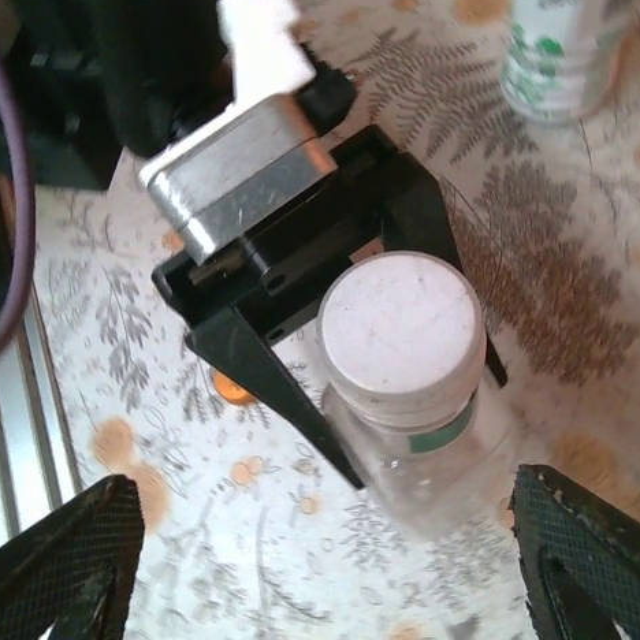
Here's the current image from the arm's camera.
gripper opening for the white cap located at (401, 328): 1.4 inches
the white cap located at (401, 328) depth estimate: 4.8 inches
